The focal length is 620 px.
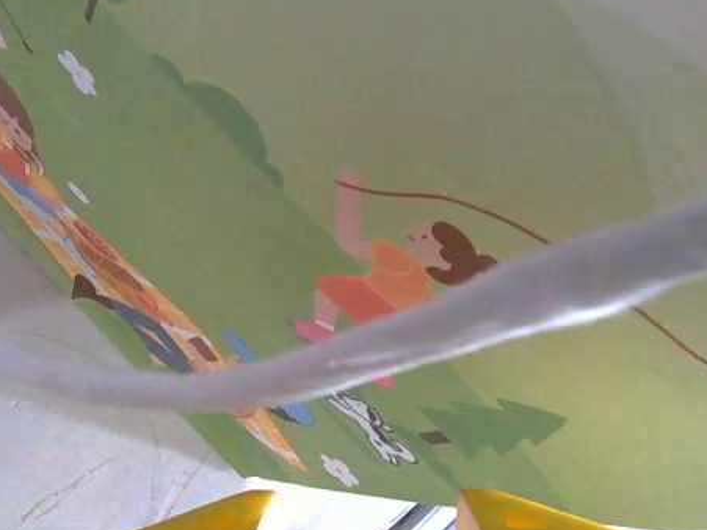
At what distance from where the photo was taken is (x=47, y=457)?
8.27 inches

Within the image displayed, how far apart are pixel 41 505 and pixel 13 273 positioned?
0.081 metres

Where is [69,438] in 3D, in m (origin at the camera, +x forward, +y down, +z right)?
(0.215, 0.061, -0.100)

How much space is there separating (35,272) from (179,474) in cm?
9.1

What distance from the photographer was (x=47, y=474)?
8.23 inches

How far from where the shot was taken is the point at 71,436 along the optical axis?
21.5 cm

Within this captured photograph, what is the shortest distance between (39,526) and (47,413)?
38mm

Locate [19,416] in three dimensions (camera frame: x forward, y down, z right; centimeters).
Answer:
(20.9, 5.2, -11.4)

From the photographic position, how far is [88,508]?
8.40 inches

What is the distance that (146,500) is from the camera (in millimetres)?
224

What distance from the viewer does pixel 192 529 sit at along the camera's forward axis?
7.6cm

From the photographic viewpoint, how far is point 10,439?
0.205 meters

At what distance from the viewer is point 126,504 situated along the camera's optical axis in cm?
22.0
